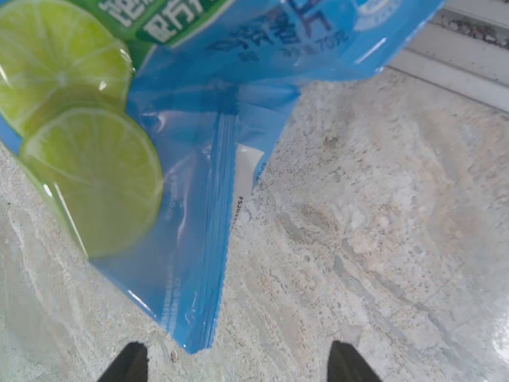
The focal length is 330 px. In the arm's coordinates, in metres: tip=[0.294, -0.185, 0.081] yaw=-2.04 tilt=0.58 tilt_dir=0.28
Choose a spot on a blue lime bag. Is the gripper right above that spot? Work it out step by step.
Blue lime bag: pixel (106, 58)
Where the gripper would land: (299, 272)
Gap right in the picture ≈ -0.034 m
Gap up in the picture ≈ 0.078 m
Picture right, in the arm's axes = (cos(yaw), sin(yaw)) = (cos(-2.04), sin(-2.04)) = (-0.452, -0.892)
Picture up, in the arm's axes = (-sin(yaw), cos(yaw)) = (0.892, -0.452)
Move = gap right * picture right + gap up * picture up = -0.034 * (-0.452, -0.892) + 0.078 * (0.892, -0.452) = (0.085, -0.005) m
Target = tip + move = (0.294, -0.185) + (0.085, -0.005) = (0.379, -0.190) m
Length of the move = sqrt(0.085^2 + (-0.005)^2) = 0.085 m
Lined up (within 0.02 m)? 0.085 >= 0.02, so no
